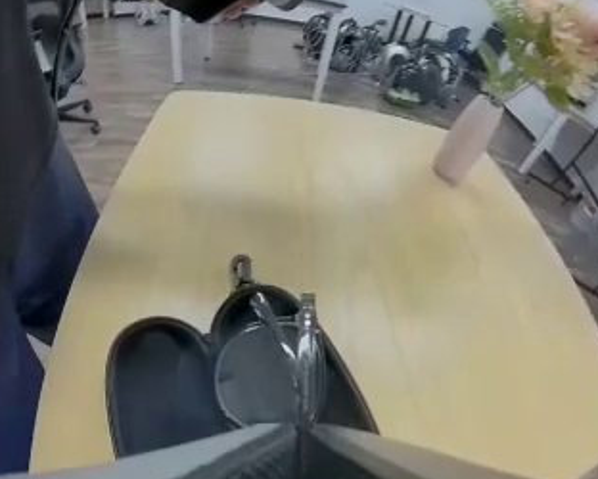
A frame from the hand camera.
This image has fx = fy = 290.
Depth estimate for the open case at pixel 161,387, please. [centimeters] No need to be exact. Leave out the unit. 15
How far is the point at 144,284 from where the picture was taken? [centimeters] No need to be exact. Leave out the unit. 23
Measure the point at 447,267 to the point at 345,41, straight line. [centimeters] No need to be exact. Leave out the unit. 355
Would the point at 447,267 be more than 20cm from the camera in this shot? Yes.
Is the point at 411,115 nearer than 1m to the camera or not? No.
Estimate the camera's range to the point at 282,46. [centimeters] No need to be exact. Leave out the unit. 334
